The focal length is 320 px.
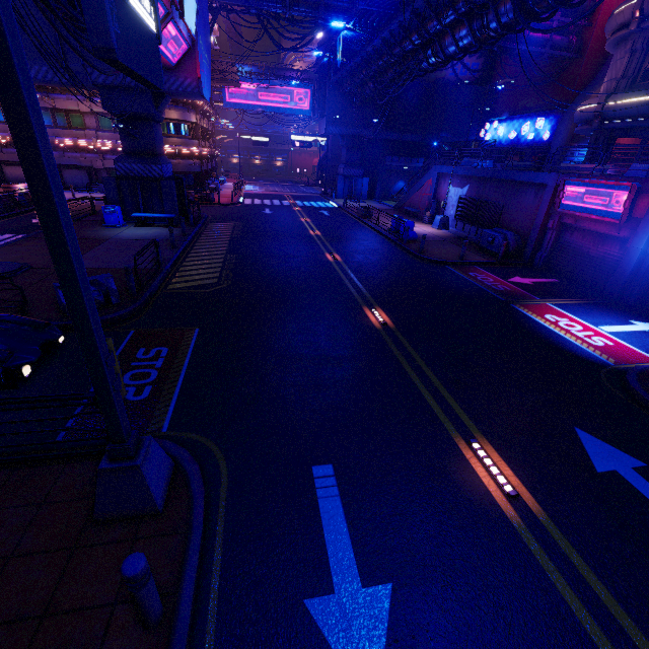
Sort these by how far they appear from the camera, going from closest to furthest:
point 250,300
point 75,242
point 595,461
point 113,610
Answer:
1. point 75,242
2. point 113,610
3. point 595,461
4. point 250,300

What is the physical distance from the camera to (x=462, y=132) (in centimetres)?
4075

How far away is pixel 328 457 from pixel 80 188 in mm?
40328

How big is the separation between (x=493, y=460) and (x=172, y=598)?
5441 millimetres

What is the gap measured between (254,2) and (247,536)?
32.5 meters

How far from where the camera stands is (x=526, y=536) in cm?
482

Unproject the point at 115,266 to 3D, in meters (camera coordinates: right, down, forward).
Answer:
(-8.79, -2.45, 13.62)

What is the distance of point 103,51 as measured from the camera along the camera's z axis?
13.8 feet

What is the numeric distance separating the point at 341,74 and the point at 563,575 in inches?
1564

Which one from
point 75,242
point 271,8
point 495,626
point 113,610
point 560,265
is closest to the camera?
point 75,242

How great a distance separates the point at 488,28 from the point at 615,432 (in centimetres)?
1826

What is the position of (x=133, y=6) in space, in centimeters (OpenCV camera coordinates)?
(-297, -494, 504)

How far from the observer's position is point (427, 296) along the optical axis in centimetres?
1337

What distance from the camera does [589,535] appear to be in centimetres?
490

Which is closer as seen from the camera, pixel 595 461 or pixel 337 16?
pixel 595 461

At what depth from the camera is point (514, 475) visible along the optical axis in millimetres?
5789

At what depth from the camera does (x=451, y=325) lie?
1112cm

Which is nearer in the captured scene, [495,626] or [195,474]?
[495,626]

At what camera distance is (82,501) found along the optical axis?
467 centimetres

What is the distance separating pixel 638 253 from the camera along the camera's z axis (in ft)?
43.4

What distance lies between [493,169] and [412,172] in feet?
75.9

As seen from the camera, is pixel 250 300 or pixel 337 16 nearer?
pixel 250 300

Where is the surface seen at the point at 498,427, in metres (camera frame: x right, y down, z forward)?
(3.66, 2.17, 6.84)
